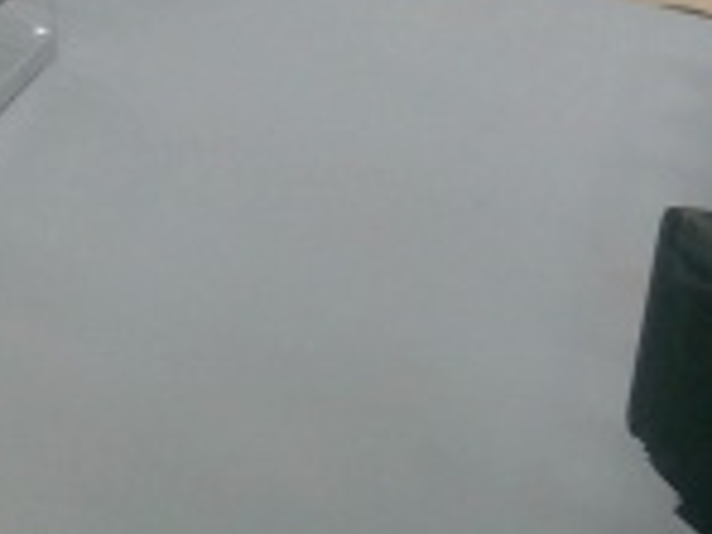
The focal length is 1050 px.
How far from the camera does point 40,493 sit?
0.201m

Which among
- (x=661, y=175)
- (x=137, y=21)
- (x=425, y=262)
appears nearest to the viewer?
(x=425, y=262)

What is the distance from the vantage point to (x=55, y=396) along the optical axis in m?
0.218

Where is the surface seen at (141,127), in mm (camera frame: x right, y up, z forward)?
(-59, 39, 285)

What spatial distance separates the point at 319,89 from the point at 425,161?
4.1cm

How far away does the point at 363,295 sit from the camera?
0.252m

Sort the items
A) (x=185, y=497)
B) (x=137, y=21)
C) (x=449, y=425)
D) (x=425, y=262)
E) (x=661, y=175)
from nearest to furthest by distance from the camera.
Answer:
(x=185, y=497), (x=449, y=425), (x=425, y=262), (x=661, y=175), (x=137, y=21)

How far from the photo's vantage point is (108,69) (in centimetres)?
30.2

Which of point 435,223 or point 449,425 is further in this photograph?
point 435,223

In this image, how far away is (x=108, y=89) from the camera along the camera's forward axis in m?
0.296

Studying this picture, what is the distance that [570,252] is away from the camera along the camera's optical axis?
272 millimetres

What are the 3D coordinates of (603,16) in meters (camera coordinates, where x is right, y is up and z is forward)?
(0.077, 0.080, 0.352)

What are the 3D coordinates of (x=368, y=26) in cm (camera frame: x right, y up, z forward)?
(0.3, 7.5, 33.3)

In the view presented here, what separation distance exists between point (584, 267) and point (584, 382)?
3.7 centimetres

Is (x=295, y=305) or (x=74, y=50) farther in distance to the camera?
(x=74, y=50)

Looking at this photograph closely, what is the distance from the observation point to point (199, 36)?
31.9cm

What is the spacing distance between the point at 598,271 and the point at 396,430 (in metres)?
0.074

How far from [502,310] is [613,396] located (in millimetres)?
32

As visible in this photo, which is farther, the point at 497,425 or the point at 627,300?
the point at 627,300

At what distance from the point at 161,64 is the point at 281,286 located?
9.4 centimetres

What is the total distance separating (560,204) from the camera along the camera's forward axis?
28.5 centimetres

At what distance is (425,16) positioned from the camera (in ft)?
1.114

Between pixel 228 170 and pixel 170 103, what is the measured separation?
0.033 metres
